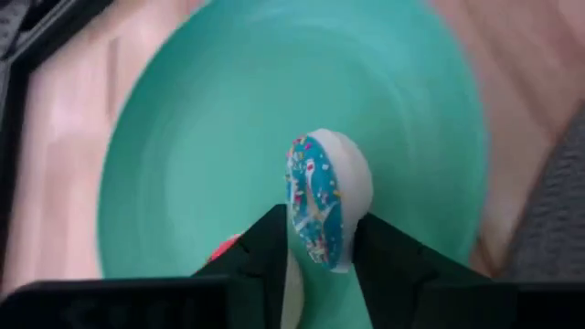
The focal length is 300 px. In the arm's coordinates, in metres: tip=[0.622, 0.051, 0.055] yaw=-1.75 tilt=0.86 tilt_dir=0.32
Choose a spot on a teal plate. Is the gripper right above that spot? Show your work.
Teal plate: pixel (191, 137)
Where the gripper would land: (322, 219)
Offset right in the image: about -0.094 m
Offset up in the image: about 0.064 m
Image right, in the arm's axes = (cos(yaw), sin(yaw)) = (cos(-1.75), sin(-1.75)) = (-0.178, -0.984)
Image up, in the arm's axes = (-sin(yaw), cos(yaw)) = (0.984, -0.178)
Move = offset right * image right + offset up * image up = -0.094 * (-0.178, -0.984) + 0.064 * (0.984, -0.178) = (0.080, 0.081) m
Target = tip + move = (0.622, 0.051) + (0.080, 0.081) = (0.702, 0.132) m
Distance to move = sqrt(0.080^2 + 0.081^2) = 0.114 m
Lined up (within 0.02 m)? 0.114 >= 0.02, so no
